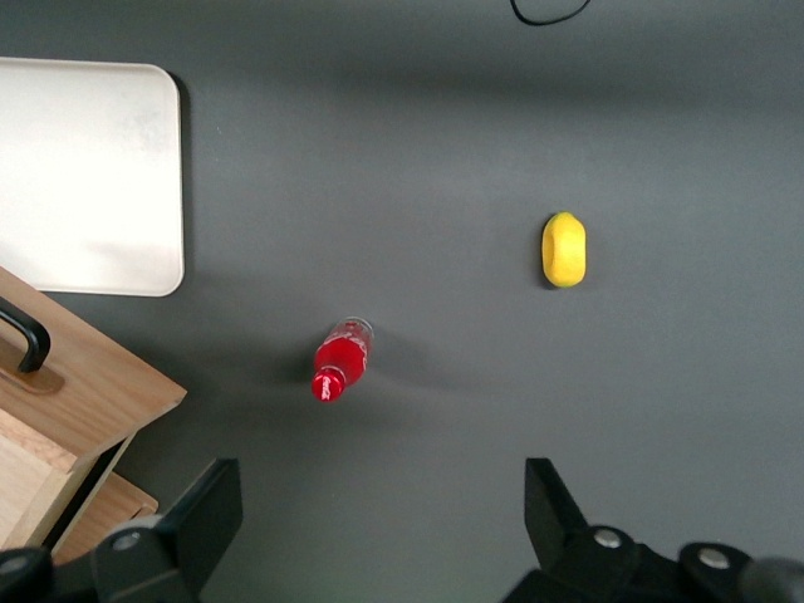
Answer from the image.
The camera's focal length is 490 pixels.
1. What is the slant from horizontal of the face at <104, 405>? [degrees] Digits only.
84
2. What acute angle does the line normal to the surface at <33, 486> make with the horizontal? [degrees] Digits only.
76
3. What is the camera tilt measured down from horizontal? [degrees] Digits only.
81
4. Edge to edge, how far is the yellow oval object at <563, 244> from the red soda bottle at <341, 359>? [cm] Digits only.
21.1
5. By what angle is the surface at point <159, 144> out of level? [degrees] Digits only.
0
